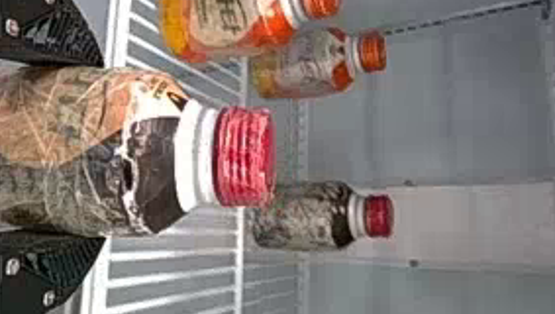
Where in the image can you see a dark bottle? Don't guess: give "missing" if it isn't shown.

x=306, y=216

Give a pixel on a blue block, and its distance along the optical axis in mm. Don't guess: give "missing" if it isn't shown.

missing

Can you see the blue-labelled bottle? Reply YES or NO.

NO

